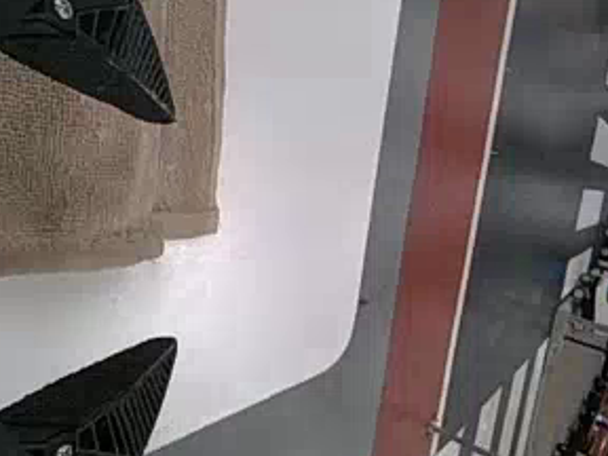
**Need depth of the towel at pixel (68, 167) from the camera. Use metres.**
0.206 m

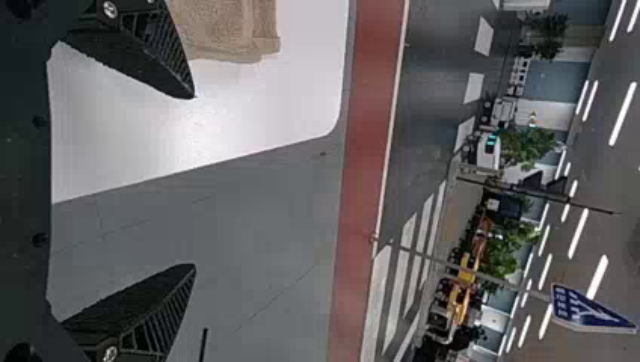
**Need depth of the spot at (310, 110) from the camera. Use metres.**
0.421 m

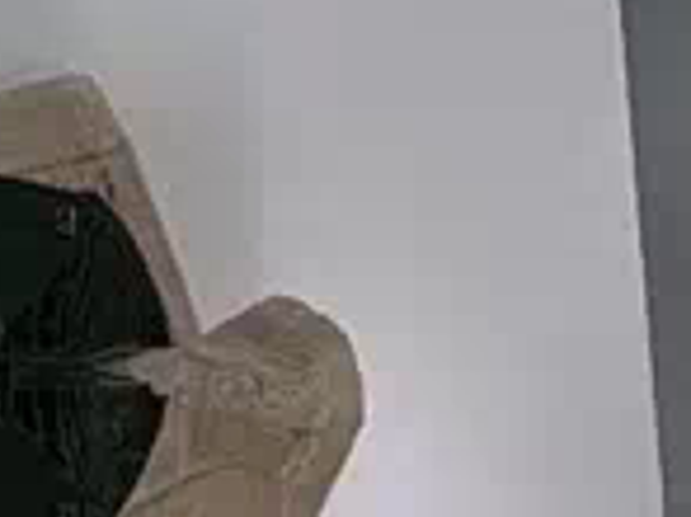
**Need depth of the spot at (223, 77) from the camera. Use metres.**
0.285 m

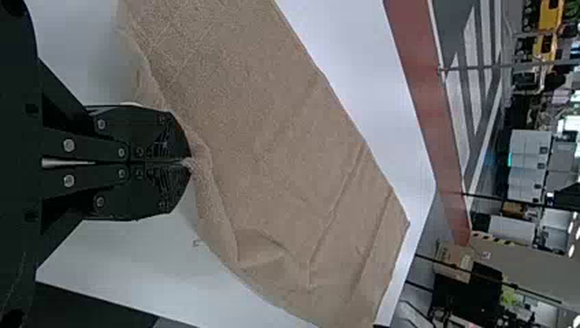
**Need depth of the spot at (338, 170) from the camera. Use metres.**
0.502 m

